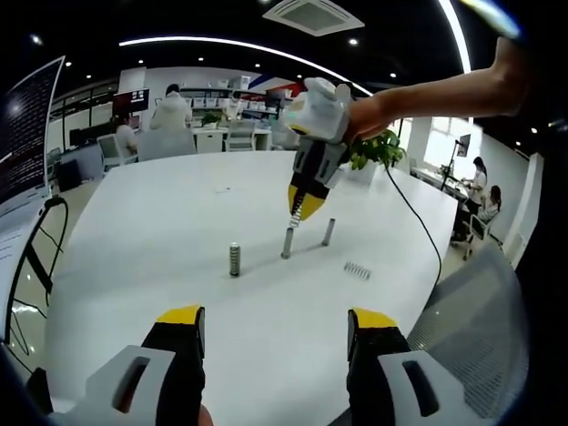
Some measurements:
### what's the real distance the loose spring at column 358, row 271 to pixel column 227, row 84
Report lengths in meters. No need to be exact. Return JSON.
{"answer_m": 6.27}

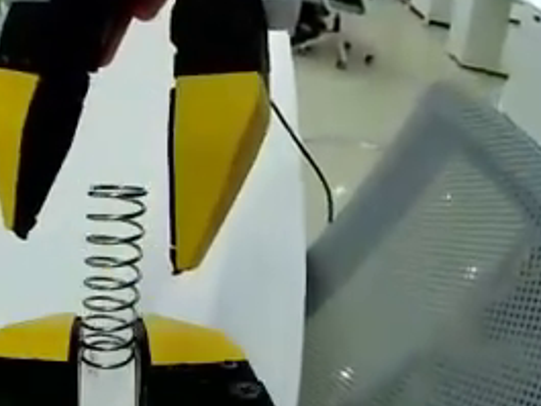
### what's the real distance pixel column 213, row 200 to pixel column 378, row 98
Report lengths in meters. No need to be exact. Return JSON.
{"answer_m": 2.73}

